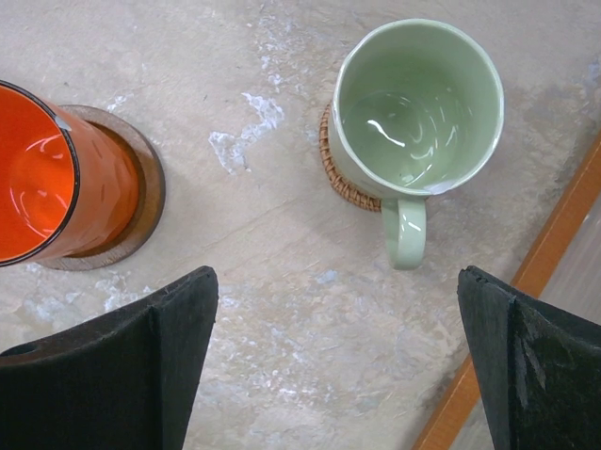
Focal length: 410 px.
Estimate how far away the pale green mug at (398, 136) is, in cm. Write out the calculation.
True size ≈ 12.8 cm
Opposite edges: (355, 203), (465, 34)
Size in pixels = √((465 - 355)² + (203 - 34)²) = 202 px
Distance from the camera = focal length · true size / size in pixels = 410 · 12.8 / 202 = 26.0 cm
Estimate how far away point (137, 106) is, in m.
0.28
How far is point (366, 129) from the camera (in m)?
0.29
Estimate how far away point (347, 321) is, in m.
0.30
